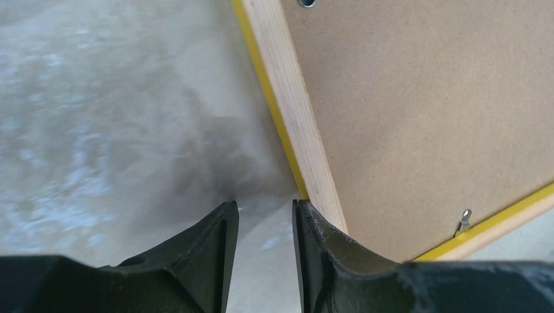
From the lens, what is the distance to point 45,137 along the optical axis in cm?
11.5

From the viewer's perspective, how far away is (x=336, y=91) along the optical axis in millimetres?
143

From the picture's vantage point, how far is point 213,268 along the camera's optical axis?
9.1cm

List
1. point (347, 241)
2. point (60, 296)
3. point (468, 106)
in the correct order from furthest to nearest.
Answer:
point (468, 106) > point (347, 241) > point (60, 296)

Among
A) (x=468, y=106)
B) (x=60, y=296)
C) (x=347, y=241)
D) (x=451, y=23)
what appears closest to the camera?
(x=60, y=296)

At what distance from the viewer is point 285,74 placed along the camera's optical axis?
131 millimetres

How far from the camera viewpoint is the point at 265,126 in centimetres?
14.1

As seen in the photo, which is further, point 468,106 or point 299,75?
point 468,106

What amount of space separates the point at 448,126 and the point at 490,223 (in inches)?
3.63

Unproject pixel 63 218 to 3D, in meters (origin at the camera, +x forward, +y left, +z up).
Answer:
(0.127, 0.100, -0.027)

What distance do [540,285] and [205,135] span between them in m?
0.125

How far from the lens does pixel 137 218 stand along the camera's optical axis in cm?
13.8

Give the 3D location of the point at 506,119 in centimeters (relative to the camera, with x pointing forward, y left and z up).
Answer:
(18.1, -14.7, 2.6)

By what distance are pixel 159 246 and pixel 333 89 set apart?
106mm

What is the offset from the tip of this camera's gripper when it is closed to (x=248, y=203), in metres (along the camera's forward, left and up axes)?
(0.005, 0.010, 0.001)

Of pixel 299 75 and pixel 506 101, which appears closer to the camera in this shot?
pixel 299 75

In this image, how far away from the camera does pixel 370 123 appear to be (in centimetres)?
15.5

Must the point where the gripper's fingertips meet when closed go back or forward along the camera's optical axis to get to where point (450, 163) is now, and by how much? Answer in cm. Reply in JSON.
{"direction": "forward", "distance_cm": 3.2}

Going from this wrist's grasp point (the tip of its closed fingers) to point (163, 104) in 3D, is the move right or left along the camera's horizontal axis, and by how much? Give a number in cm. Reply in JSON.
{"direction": "left", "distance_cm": 4.4}

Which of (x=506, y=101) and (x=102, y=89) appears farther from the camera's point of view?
(x=506, y=101)

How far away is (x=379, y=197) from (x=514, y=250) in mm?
177

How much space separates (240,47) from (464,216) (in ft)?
0.629

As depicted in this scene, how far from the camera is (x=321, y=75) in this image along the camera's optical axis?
0.138m

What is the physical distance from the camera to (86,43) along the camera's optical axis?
10.8 centimetres

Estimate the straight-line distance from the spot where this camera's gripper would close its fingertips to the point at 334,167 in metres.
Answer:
0.044

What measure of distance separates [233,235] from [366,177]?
85 mm

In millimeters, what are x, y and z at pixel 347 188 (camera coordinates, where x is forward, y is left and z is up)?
(165, -39, -17)
